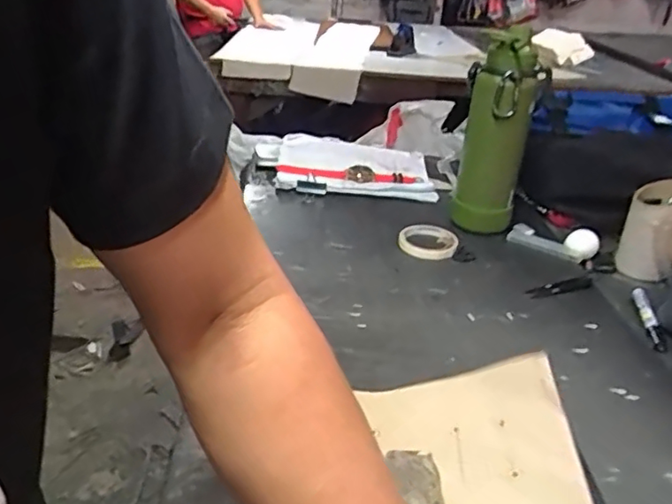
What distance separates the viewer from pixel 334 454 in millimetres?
288

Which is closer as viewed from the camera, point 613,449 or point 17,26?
point 17,26

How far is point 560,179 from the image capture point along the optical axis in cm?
98.9

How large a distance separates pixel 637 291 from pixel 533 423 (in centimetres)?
41.9

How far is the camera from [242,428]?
0.29m

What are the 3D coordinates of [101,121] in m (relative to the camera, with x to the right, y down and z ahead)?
(-0.089, -0.050, 0.230)

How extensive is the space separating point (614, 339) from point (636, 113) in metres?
0.53

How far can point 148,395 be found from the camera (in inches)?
70.54

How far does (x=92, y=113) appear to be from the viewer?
0.742 ft

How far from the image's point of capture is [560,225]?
1.04 m

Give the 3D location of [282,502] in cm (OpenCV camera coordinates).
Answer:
(-2.5, 11.9, 28.7)

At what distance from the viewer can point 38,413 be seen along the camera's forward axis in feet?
0.89

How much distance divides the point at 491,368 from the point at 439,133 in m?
1.17

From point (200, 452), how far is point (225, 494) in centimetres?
4.6

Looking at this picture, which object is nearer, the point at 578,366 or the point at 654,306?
the point at 578,366

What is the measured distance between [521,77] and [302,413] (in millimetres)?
740

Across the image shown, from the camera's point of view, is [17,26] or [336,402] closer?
[17,26]

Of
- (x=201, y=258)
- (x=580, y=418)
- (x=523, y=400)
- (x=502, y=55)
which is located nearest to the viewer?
(x=201, y=258)

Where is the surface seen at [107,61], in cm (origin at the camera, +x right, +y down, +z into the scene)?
(-8.5, -7.1, 22.4)

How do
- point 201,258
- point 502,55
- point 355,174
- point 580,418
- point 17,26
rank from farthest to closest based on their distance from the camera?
point 355,174, point 502,55, point 580,418, point 201,258, point 17,26

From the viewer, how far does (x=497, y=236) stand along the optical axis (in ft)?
3.12

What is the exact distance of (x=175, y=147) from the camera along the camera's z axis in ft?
0.83

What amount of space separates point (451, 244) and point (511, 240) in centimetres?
12.4
